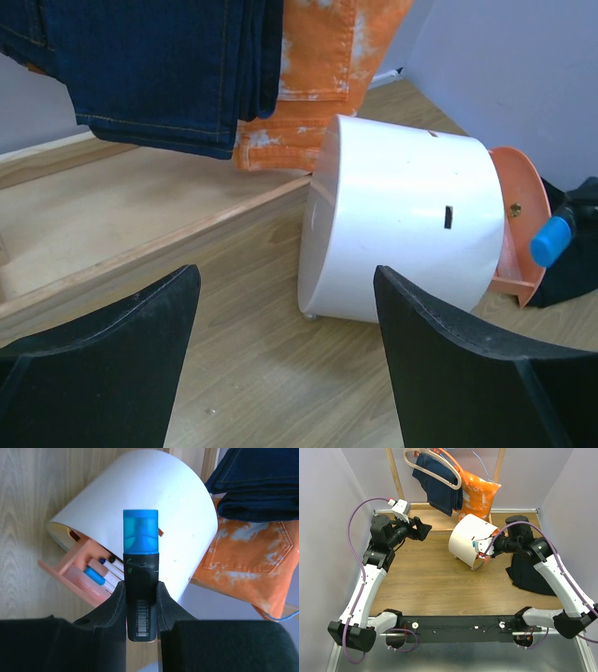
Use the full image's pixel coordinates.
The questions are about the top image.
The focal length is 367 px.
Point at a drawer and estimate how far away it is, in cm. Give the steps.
Position in the image: (522, 224)
Opposite edges: (519, 306), (520, 152)
Apparent span = √((520 − 519)² + (306 − 152)²) = 154 px
True span ≈ 17.2 cm
Distance from the camera = focal length × true span / apparent span = 367 × 17.2 / 154 = 41.0 cm
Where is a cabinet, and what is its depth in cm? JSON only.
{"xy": [402, 234], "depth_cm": 33.7}
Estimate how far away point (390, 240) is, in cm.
33.7
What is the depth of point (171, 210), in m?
0.56
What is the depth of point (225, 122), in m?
0.40
